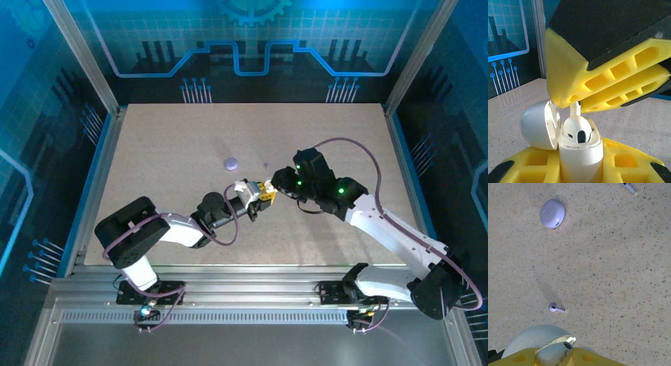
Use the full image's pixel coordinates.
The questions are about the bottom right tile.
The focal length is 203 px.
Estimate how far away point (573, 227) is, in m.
0.339
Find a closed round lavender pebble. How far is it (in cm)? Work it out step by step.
Position in the image: (552, 213)
Endpoints: (546, 226), (558, 201)
Span in pixels = sqrt((558 - 546)**2 + (226 - 201)**2) = 28 px
Actual span ~ 4.8 cm
Distance from the camera = focal length * actual span / span in pixels = 203 * 4.8 / 28 = 34.8 cm
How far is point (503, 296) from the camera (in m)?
0.465
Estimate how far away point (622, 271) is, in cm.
28.2
